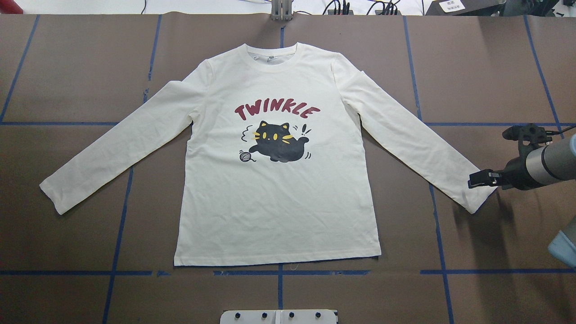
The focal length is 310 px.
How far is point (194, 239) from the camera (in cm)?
78.6
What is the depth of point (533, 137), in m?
0.668
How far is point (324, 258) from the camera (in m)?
0.768
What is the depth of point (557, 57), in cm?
99.8
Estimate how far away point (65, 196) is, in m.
0.809
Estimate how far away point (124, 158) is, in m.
0.852
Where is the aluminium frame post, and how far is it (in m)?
(281, 10), 0.990 m
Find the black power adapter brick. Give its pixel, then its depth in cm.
(483, 7), 112.3 cm
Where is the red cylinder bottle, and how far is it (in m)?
(6, 6), 1.109 m
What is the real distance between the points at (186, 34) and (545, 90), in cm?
112.2
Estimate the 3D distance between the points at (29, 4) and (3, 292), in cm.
104.3
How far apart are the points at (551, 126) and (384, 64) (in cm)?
50.6
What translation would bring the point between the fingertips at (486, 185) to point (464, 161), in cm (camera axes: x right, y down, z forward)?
-2.7, -6.0, 5.3
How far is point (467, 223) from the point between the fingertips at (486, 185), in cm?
10.9
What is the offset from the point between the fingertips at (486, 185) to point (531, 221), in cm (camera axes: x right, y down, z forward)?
12.4, 9.4, 0.9
